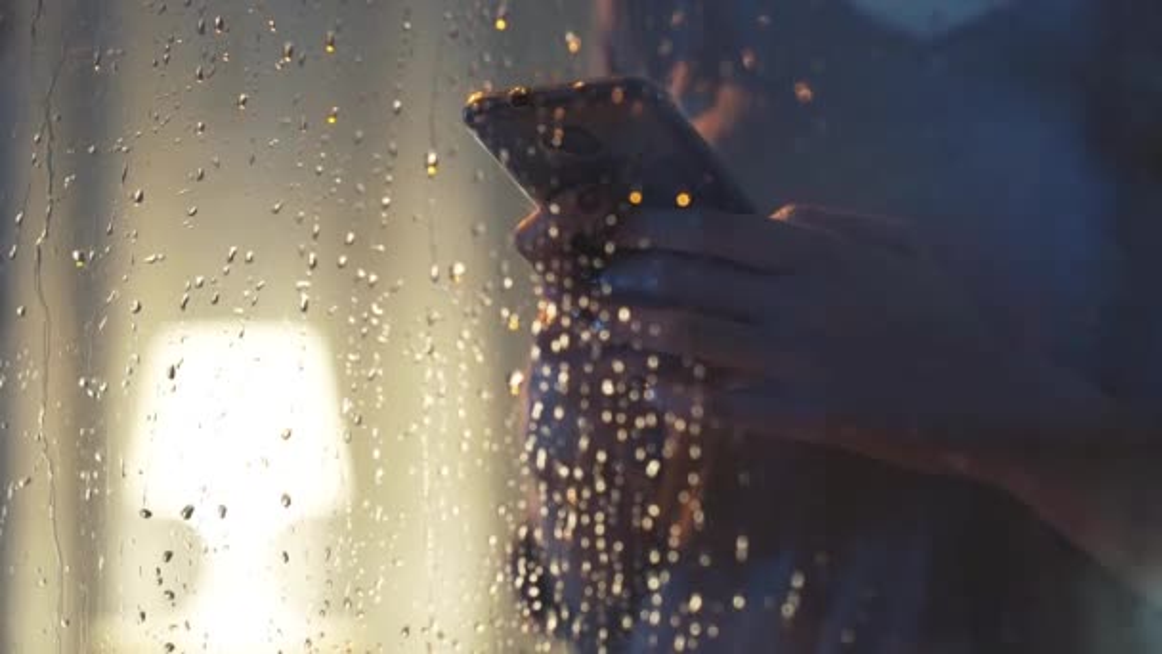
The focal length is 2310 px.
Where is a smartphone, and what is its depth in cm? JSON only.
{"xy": [602, 144], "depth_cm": 88.5}
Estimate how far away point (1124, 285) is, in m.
0.90
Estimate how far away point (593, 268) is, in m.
0.89
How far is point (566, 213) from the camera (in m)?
0.89
